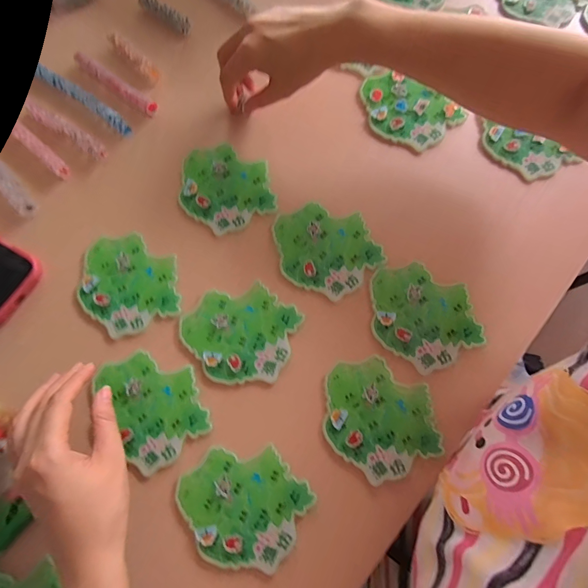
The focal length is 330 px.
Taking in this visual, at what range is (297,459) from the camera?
0.301 m

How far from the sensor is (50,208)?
0.358 meters

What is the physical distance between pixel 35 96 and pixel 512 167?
54.4 cm

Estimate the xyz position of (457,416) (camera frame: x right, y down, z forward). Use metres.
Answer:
(0.151, 0.112, 0.308)

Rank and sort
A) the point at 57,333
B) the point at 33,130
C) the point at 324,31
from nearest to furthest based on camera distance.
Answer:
the point at 324,31
the point at 57,333
the point at 33,130

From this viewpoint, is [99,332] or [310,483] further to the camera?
[99,332]

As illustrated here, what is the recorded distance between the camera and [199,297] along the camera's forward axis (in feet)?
1.107

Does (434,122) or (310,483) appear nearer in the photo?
(310,483)

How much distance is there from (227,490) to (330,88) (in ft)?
1.424

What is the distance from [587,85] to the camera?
25.8 cm

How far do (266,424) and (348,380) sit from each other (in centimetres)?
8.7

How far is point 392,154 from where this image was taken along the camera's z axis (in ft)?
1.235

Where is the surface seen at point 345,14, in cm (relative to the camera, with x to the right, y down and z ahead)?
(4.4, -23.6, 28.2)

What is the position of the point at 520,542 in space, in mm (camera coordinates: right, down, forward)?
(135, 147, 198)

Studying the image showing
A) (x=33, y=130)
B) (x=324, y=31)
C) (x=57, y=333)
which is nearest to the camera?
(x=324, y=31)

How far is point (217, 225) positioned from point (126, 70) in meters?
0.234

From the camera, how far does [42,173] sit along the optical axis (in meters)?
0.363

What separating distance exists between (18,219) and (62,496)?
284 mm

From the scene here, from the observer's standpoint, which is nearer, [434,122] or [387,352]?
[387,352]

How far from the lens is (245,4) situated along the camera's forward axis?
1.351 feet

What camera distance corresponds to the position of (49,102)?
0.383 m

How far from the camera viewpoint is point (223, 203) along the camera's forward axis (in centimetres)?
36.0

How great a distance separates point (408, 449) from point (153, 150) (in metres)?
0.406
